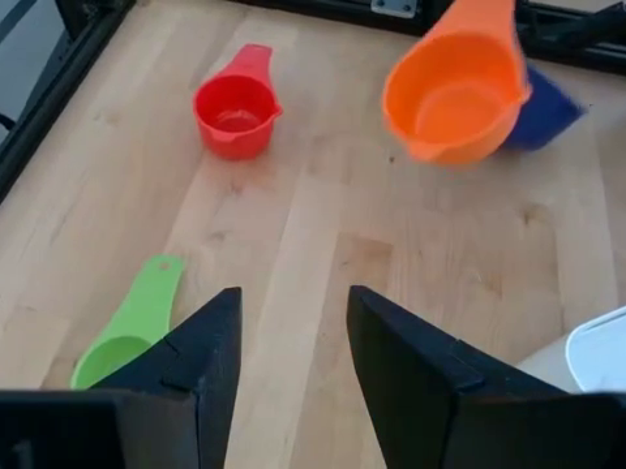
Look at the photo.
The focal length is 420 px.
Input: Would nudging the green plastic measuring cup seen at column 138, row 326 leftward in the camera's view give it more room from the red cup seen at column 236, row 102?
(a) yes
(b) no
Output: (a)
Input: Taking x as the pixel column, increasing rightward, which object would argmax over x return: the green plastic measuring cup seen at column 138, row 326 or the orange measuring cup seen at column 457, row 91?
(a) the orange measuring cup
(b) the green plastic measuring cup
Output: (a)
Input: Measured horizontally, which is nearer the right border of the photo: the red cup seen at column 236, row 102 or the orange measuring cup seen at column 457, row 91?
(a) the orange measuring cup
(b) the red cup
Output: (a)
